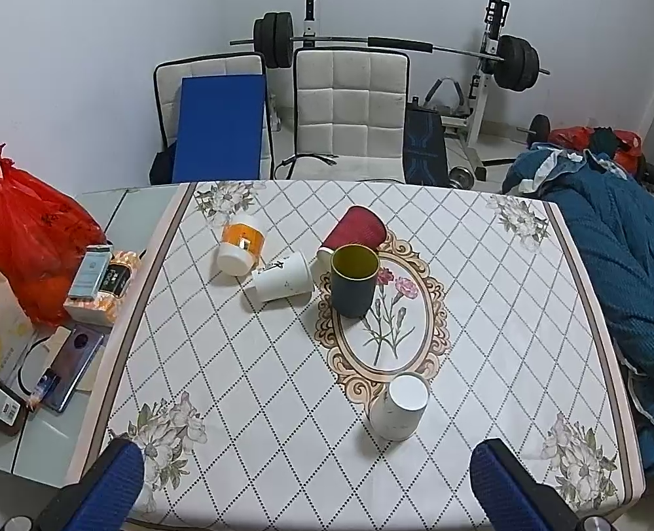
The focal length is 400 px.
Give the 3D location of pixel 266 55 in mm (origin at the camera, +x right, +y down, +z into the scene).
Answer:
(-292, -1095, 1857)

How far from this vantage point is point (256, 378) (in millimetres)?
568

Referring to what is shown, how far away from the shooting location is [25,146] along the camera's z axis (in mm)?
665

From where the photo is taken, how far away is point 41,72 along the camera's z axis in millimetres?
664

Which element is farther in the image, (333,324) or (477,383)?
(333,324)

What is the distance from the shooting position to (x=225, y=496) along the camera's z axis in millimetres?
446

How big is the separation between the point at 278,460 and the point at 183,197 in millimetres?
612

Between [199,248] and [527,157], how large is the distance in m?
1.730

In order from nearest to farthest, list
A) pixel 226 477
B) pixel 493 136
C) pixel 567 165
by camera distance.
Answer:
pixel 226 477 → pixel 567 165 → pixel 493 136

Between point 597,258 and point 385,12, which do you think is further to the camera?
point 385,12

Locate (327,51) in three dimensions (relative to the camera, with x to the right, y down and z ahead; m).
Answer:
(0.009, -0.753, 1.264)

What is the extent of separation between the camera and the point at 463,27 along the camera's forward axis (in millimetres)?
2039

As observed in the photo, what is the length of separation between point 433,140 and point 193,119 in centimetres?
134.1

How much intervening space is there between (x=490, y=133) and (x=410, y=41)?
1058mm

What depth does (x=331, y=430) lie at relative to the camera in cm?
51.7

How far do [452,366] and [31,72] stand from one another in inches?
40.23

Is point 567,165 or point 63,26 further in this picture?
point 567,165

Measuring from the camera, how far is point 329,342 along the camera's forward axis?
0.613m

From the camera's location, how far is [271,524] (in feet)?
1.397

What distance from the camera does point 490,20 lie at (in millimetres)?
1785

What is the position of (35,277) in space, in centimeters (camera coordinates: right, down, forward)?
(-51.7, 0.3, 58.0)

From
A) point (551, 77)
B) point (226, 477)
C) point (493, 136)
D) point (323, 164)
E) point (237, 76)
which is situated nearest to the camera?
point (226, 477)

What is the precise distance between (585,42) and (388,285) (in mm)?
2556
